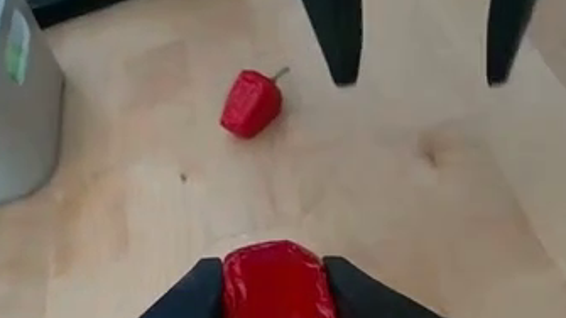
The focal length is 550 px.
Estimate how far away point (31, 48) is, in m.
0.339
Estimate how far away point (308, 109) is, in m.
0.309
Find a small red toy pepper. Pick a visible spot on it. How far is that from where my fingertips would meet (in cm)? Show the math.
Where the fingertips would meet: pixel (276, 293), depth ≈ 11.0 cm
Small red toy pepper: pixel (252, 104), depth ≈ 29.5 cm
Ahead = object depth - fingertip depth = 29.5 - 11.0 = 18.5 cm
Right of the fingertips ≈ 0.4 cm
Down from the fingertips ≈ -6.9 cm
Straight-line distance = √(ahead² + right² + down²) = √(18.5² + 0.4² + (-6.9)²) = 19.7 cm
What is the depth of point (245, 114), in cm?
29.6
